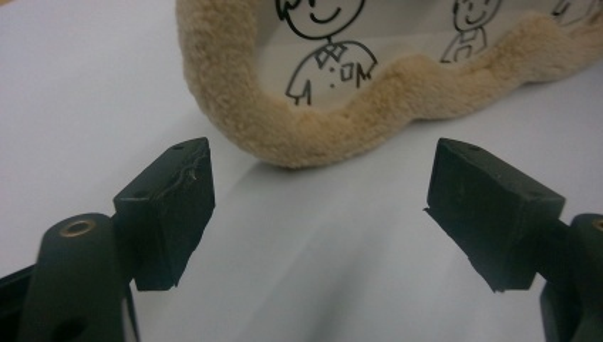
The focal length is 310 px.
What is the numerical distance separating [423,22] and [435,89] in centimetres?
3.6

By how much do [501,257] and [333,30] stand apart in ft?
0.358

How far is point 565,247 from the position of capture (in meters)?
0.068

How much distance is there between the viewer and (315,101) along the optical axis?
15.1cm

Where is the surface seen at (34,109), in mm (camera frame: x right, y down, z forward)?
(-172, -40, 197)

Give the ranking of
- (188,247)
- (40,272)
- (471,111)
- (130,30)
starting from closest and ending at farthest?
(40,272) < (188,247) < (471,111) < (130,30)

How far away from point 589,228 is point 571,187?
0.415 ft

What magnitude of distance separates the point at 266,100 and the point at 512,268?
0.104 m

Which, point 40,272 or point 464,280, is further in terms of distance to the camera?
point 464,280

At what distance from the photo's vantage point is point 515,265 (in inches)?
2.95

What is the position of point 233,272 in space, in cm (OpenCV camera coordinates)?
(-3.0, 4.6, 13.8)

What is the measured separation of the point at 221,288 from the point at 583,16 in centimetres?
26.2

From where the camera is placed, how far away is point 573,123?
190 mm

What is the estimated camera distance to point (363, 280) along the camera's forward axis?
5.38 inches

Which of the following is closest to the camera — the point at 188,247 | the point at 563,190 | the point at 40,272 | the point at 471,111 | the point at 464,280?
the point at 40,272

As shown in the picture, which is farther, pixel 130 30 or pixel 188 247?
pixel 130 30

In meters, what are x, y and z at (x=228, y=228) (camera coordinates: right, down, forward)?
(-0.035, 0.028, 0.150)

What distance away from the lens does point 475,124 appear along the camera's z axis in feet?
0.624

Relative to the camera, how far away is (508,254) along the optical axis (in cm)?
7.4

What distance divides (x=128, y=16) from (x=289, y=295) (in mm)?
271

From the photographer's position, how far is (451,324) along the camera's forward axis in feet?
0.414

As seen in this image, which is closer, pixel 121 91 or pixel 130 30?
pixel 121 91

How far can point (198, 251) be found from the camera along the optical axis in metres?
0.144
